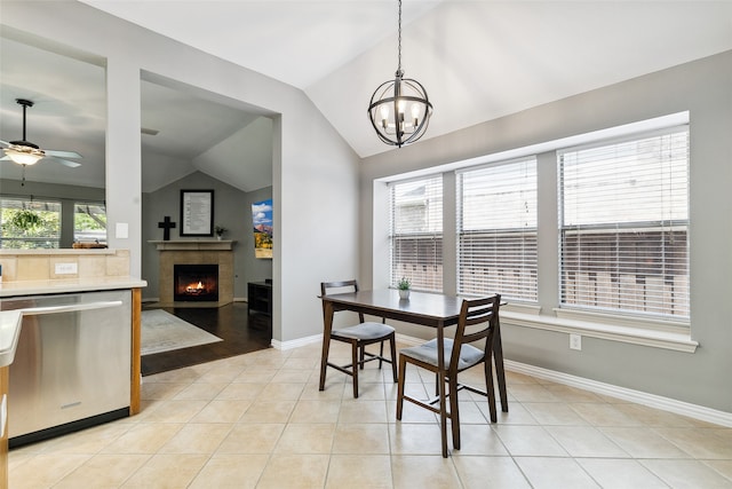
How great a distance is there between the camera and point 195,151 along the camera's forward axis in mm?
6520

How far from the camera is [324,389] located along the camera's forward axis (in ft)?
8.94

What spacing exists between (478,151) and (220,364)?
3.37 metres

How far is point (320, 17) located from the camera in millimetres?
2836

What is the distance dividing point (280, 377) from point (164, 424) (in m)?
0.99

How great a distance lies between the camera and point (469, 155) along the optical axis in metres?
3.49

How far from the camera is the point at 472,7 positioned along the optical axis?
2.57 metres

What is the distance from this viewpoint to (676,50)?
7.37 feet

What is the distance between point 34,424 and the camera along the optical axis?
6.26 ft

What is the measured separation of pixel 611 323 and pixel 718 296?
712 mm

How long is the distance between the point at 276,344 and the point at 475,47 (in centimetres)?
357

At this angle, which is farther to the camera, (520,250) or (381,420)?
(520,250)

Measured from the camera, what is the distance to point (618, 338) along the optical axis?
2572mm

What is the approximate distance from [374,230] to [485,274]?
1.57 meters

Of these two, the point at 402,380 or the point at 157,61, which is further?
the point at 157,61

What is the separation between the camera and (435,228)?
4133 millimetres

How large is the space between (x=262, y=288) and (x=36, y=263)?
3775 millimetres

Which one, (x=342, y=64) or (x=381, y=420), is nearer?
(x=381, y=420)

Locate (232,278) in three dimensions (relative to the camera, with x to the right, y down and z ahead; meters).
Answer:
(-3.01, 0.77, 7.54)

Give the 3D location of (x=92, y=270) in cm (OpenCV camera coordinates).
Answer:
(-208, 20, 254)

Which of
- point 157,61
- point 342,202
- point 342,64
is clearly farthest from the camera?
point 342,202

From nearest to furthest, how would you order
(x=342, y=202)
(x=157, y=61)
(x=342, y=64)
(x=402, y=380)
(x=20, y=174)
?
(x=402, y=380) < (x=157, y=61) < (x=342, y=64) < (x=342, y=202) < (x=20, y=174)

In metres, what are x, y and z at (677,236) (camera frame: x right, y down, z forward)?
(2.31, -0.06, 2.48)
